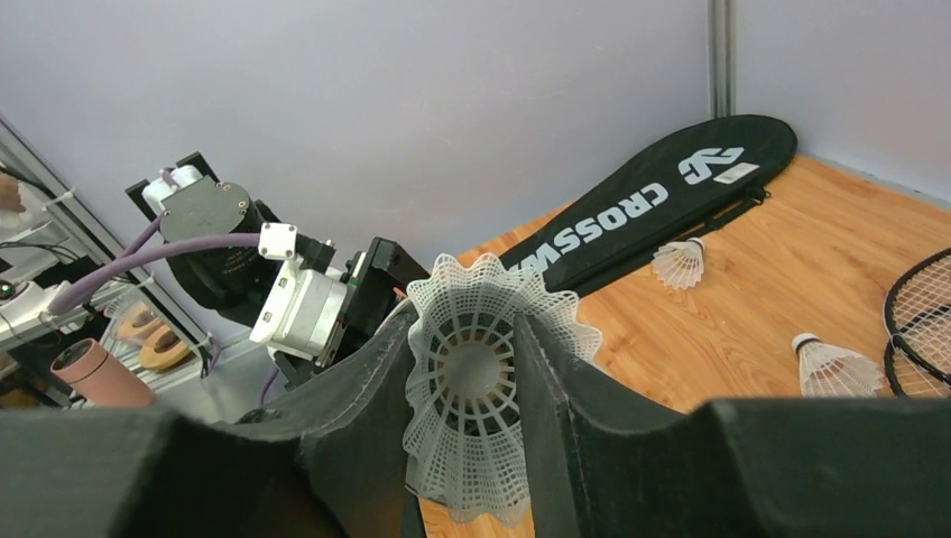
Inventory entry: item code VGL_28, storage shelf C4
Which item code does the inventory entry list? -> VGL_28
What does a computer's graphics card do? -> It processes and renders the images that are shown on a screen.
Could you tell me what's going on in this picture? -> A dark gripper holds a white shuttlecock over a wood-look surface with badminton gear on it, while another robotic arm or gripper is visible to the left.
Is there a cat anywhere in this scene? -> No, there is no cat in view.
